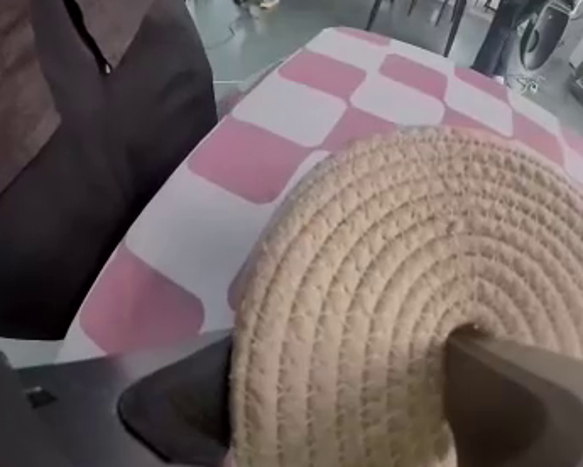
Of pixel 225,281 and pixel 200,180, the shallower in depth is pixel 225,281.
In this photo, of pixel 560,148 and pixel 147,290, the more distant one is pixel 560,148.
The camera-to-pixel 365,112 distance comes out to 209 mm.
